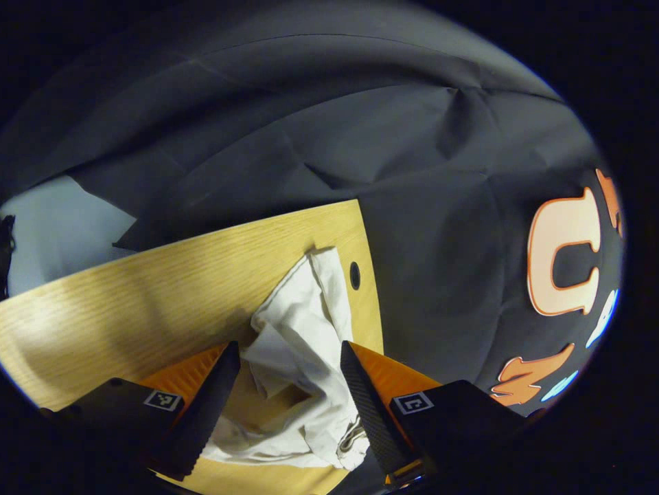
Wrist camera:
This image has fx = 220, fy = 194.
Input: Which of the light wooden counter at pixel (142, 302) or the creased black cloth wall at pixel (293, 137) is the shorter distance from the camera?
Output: light wooden counter
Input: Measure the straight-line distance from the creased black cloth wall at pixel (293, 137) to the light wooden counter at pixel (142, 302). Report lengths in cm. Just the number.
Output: 36.3
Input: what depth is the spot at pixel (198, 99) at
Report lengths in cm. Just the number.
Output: 24.3
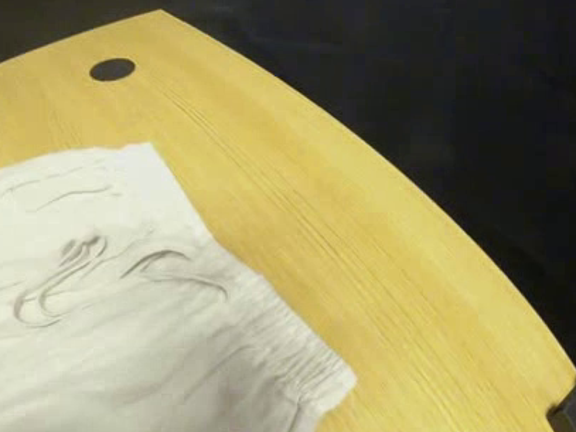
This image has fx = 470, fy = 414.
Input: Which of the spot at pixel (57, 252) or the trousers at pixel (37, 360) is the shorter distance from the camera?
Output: trousers at pixel (37, 360)
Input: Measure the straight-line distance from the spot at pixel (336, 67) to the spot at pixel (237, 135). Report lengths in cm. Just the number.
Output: 37.1
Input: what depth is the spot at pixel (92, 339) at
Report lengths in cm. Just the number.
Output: 24.1
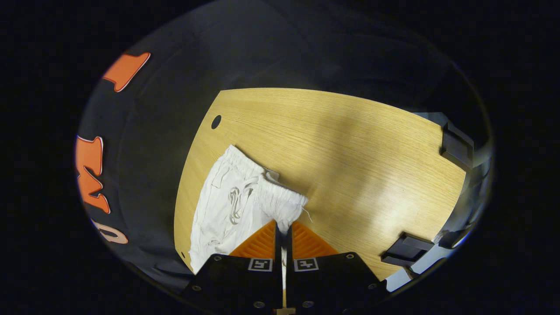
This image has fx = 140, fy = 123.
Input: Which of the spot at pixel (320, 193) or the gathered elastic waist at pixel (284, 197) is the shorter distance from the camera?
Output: gathered elastic waist at pixel (284, 197)
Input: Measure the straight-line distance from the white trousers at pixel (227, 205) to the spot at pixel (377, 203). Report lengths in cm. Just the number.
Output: 28.1
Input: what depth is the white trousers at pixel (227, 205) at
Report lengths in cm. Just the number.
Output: 27.4
